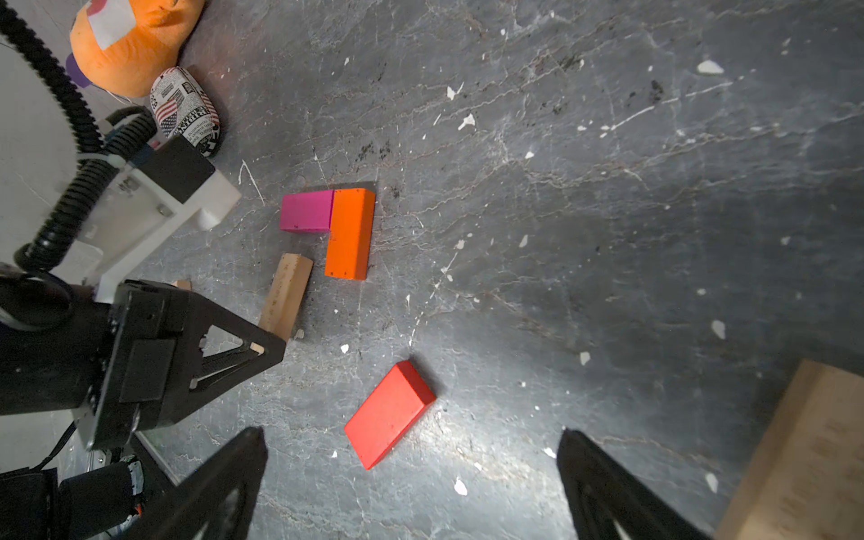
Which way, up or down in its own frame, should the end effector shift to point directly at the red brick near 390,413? The gripper should go down.
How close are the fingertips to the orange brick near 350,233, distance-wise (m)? The orange brick near 350,233 is 0.147 m away.
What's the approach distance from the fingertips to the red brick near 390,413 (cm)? Roughly 6.5 cm ahead of the tips.
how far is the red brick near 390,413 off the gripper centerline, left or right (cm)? From here, 1.7 cm left.
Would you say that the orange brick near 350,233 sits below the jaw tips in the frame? No.
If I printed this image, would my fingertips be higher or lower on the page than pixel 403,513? The fingertips are higher in the image.
